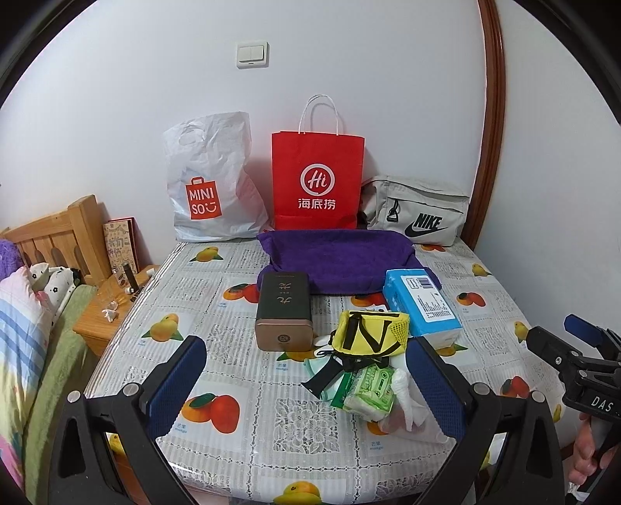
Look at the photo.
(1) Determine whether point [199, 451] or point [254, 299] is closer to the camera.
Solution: Point [199, 451].
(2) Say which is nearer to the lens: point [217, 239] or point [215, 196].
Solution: Point [215, 196].
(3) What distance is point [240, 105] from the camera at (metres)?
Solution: 0.547 m.
